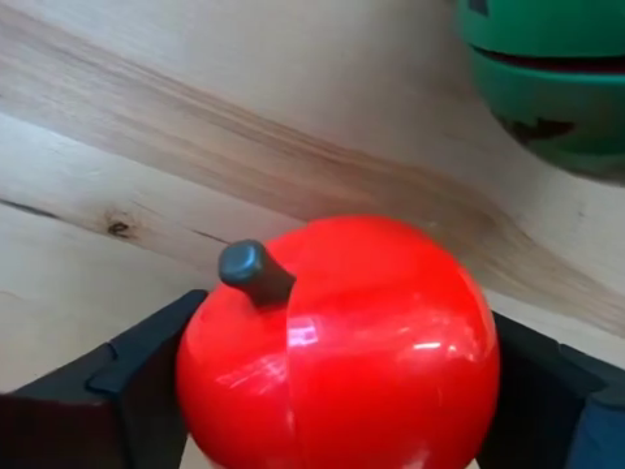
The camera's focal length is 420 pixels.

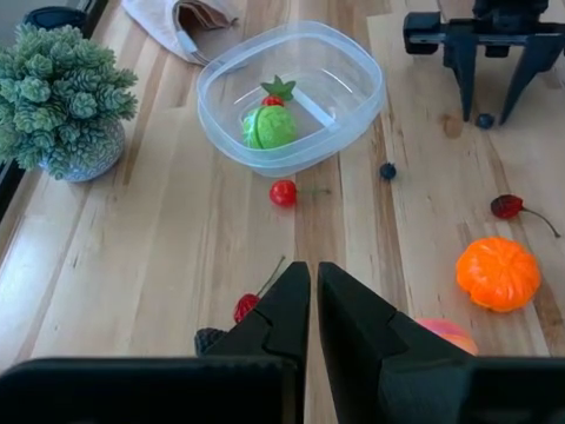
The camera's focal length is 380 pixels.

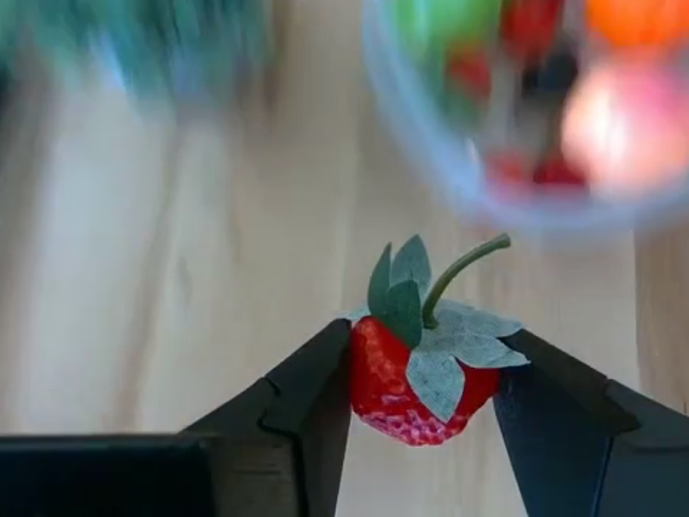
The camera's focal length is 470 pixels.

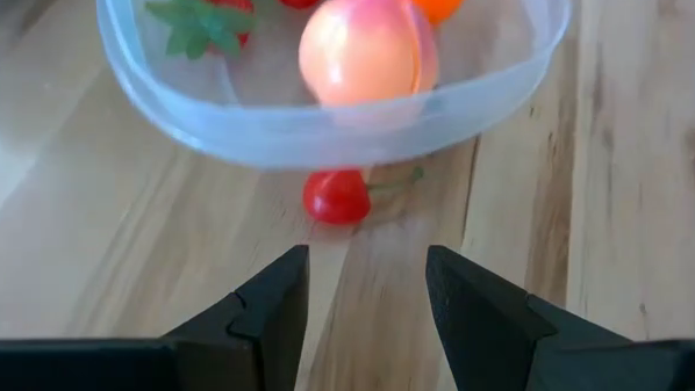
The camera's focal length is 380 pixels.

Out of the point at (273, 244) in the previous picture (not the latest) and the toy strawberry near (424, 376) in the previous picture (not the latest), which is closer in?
the toy strawberry near (424, 376) in the previous picture (not the latest)
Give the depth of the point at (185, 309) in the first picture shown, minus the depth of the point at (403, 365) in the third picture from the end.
1.5 inches
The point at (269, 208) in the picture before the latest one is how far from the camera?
9.3 inches
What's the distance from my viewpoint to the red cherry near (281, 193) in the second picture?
13.6 inches
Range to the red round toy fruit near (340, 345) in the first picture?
2.5 inches
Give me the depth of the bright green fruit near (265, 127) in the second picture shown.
14.1 inches
